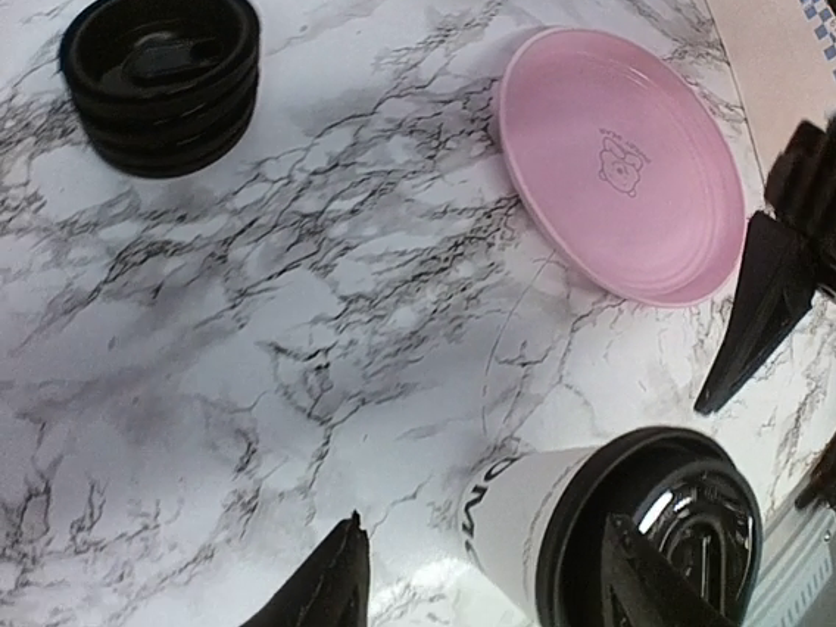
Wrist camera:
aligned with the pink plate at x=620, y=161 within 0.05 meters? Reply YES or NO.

NO

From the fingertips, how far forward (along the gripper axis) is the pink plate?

About 0.257 meters, forward only.

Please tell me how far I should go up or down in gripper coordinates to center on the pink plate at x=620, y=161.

Shift 0.031 meters up.

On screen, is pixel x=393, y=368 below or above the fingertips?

Pixel x=393, y=368 appears above the fingertips in the picture.

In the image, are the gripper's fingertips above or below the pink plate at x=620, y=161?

In the image, the gripper's fingertips are below the pink plate at x=620, y=161.

